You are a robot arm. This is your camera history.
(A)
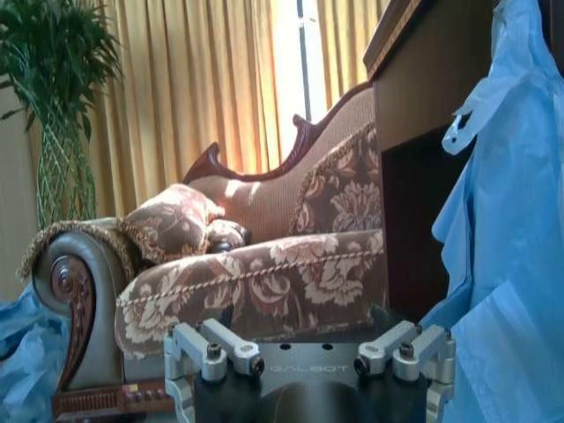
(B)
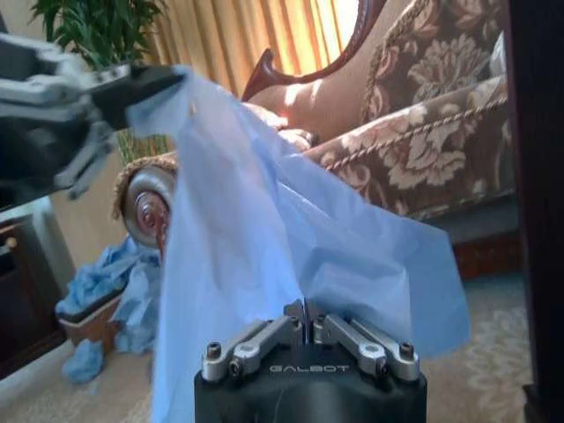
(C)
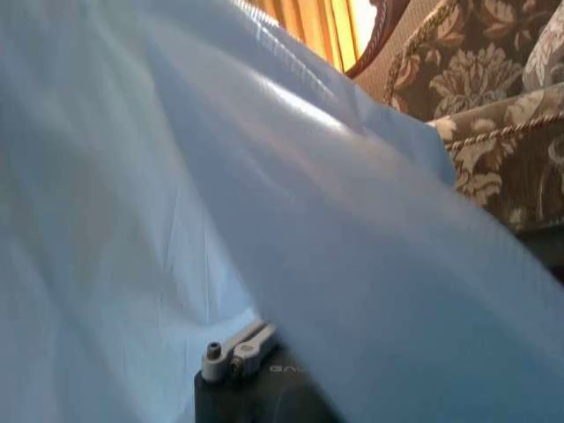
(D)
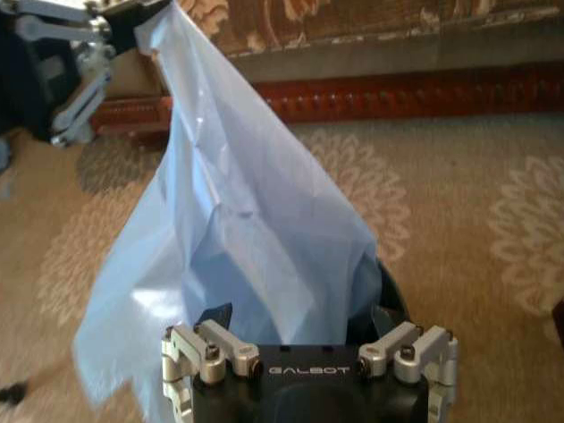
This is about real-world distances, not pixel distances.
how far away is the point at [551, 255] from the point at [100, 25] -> It's about 73.5 cm.
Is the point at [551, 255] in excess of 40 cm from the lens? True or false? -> true
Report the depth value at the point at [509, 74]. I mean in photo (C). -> About 104.9 cm from the camera.
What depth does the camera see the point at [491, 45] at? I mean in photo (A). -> The point at [491, 45] sits about 26.5 cm away.
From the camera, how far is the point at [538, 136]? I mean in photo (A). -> It's about 19.2 cm away.
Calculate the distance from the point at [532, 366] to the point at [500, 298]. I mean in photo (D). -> About 9.1 cm apart.
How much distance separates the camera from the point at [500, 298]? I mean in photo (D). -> Depth: 51.7 cm.
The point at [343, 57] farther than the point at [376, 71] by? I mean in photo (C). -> Around 62.5 cm, I think.
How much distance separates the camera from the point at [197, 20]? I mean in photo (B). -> It's roughly 233.0 cm from the lens.
